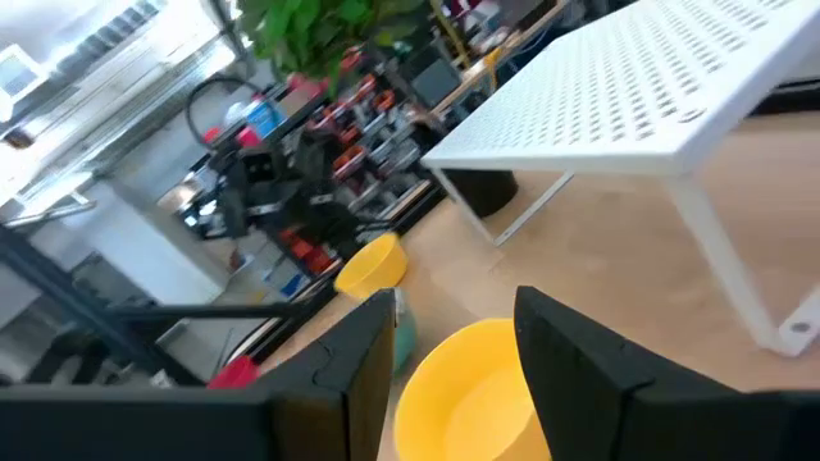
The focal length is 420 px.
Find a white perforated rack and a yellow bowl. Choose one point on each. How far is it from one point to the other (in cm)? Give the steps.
White perforated rack: at (628, 100), depth ~ 22.5 cm
Yellow bowl: at (372, 274), depth ~ 57.6 cm
Gap in the image plane ~ 21.7 cm
Depth gap = 57.6 - 22.5 = 35.1 cm
Distance = sqrt(gap in the image plane**2 + depth gap**2) = sqrt(21.7**2 + 35.1**2) = 41.3 cm
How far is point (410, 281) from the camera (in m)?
0.58
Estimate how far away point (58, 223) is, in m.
4.21
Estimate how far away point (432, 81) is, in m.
2.52
